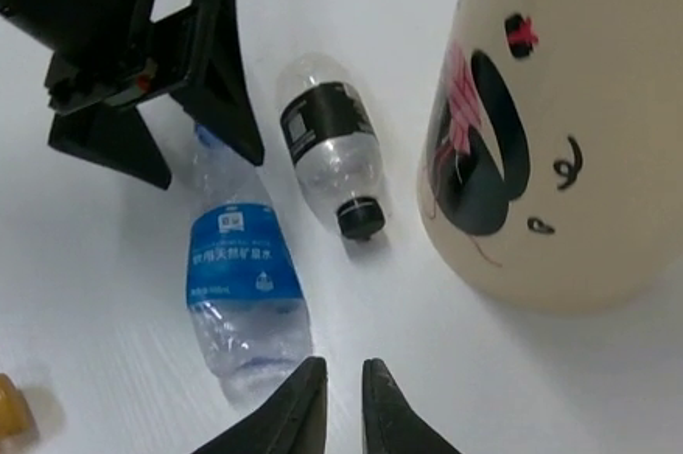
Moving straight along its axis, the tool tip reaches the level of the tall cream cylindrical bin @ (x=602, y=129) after 0.140 m.
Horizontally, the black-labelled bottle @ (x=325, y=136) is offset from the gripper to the left.
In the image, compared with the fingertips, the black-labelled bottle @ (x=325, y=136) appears higher.
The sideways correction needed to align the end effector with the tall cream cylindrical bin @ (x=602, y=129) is 0.106 m to the right.
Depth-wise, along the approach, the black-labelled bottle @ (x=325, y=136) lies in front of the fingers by 0.267 m.
